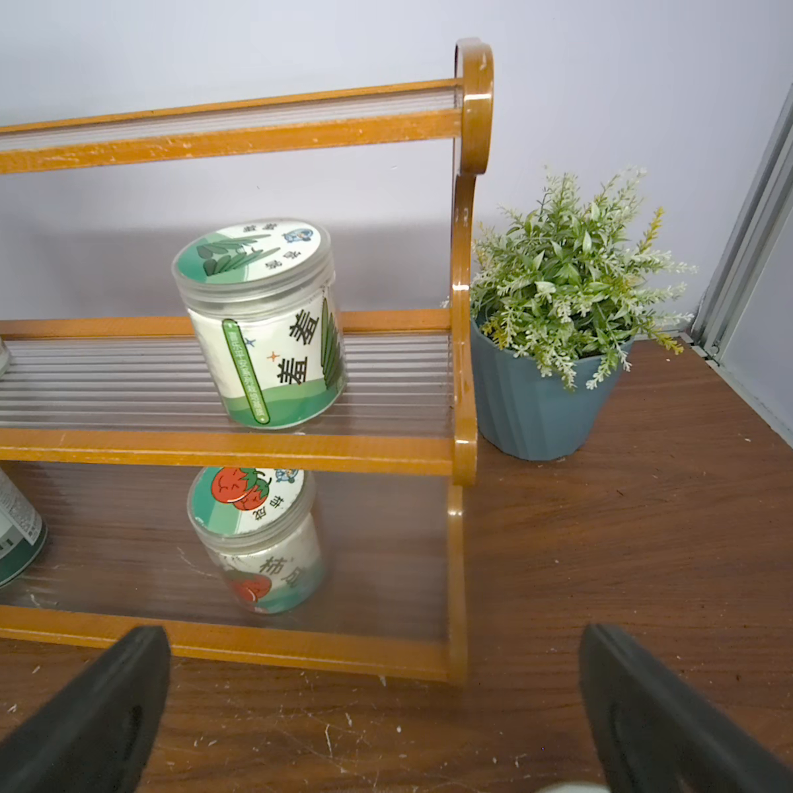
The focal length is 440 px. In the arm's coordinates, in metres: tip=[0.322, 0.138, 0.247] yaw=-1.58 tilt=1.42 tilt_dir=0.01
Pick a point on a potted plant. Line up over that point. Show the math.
Potted plant: pixel (560, 275)
Where the gripper would land: below the image
Gap right in the image ≈ 0.145 m
Gap up in the image ≈ 0.268 m
Image right, in the arm's axes = (cos(yaw), sin(yaw)) = (cos(-1.58), sin(-1.58)) = (-0.009, -1.000)
Image up, in the arm's axes = (-sin(yaw), cos(yaw)) = (1.000, -0.009)
Move = gap right · image right + gap up · image up = 0.145 · (-0.009, -1.000) + 0.268 · (1.000, -0.009) = (0.267, -0.147) m
Target = tip + move = (0.322, 0.138) + (0.267, -0.147) = (0.589, -0.009) m
Length of the move = √(0.267² + (-0.147)²) = 0.305 m
Lined up before the move (within 0.02 m)? 0.305 ≥ 0.02, so no
